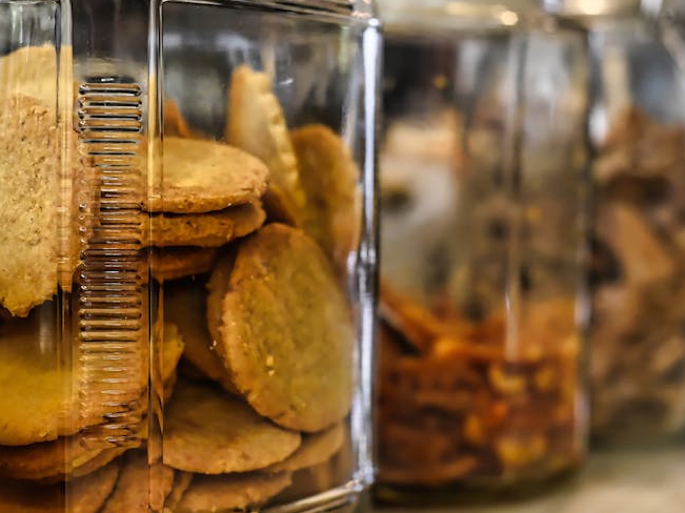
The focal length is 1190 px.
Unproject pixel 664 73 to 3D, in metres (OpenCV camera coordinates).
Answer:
(0.24, -0.14, 0.87)

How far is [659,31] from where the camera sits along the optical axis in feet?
2.92

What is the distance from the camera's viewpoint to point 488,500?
2.34ft

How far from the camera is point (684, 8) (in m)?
0.98

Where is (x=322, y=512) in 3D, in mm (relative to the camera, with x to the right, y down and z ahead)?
(-10, 123, 568)

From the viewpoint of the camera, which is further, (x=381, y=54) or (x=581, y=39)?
(x=581, y=39)

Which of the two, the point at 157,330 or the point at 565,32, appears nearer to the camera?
the point at 157,330

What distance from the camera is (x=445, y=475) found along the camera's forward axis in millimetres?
700

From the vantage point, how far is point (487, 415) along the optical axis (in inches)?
27.6

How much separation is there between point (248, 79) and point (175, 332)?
121mm

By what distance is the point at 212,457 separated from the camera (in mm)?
506

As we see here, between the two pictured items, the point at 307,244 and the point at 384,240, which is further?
the point at 384,240

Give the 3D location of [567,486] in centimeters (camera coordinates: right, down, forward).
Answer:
(14, 15, 76)

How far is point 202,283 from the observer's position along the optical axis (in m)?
0.51

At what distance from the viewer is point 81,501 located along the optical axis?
1.60ft

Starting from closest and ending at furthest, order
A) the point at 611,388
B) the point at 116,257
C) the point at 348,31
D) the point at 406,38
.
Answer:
1. the point at 116,257
2. the point at 348,31
3. the point at 406,38
4. the point at 611,388

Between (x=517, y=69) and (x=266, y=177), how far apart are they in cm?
26

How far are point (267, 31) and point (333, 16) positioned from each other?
0.13ft

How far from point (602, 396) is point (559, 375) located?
12 cm

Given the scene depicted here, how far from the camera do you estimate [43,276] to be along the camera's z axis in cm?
48

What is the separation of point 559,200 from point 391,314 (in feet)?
0.45

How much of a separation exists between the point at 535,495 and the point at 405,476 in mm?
89

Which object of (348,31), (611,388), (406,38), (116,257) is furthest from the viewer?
(611,388)
